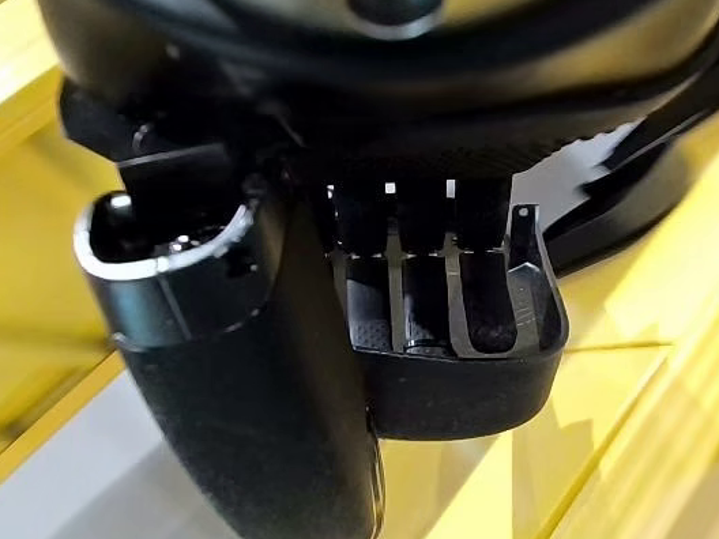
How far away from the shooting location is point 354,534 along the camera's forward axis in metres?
0.08

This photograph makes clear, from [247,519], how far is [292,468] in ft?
0.04

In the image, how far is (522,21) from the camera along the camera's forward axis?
4.6 cm

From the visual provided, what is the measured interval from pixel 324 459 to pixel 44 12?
0.07 m

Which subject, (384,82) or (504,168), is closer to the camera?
(384,82)

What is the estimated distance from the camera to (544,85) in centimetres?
5.1

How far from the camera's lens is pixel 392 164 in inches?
2.62

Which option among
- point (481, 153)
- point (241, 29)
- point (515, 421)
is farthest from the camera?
point (515, 421)

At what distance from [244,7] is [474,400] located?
82 mm

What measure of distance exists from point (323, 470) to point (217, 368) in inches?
1.08

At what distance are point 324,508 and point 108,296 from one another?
0.05 m

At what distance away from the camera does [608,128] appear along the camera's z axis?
0.197ft

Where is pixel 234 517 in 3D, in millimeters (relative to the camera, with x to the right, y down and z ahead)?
(-21, 42, 70)

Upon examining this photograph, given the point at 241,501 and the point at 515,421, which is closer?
the point at 241,501

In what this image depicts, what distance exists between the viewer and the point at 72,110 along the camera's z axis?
57 millimetres

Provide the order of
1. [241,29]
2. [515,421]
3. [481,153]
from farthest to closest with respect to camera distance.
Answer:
[515,421] → [481,153] → [241,29]

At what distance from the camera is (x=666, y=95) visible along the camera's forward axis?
0.06 m

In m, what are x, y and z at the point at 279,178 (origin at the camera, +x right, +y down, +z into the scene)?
(-0.011, -0.012, 0.058)

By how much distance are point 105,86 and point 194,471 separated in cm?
5.6

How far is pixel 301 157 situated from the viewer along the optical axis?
59 mm

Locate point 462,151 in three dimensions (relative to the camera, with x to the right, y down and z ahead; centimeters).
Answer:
(1.6, -1.8, 6.4)

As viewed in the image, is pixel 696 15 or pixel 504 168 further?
pixel 504 168

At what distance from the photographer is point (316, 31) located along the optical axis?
46 millimetres
